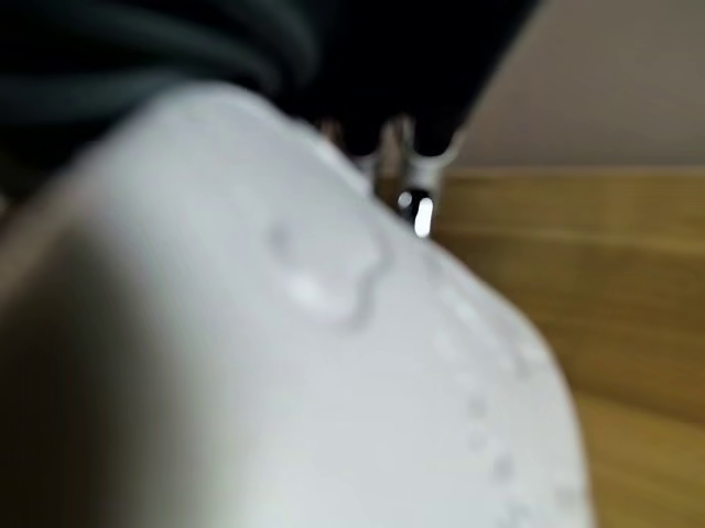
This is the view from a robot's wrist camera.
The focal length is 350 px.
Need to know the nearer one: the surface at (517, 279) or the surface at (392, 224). the surface at (392, 224)
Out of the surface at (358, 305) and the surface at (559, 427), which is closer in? the surface at (358, 305)
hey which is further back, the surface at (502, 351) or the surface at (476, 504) the surface at (502, 351)
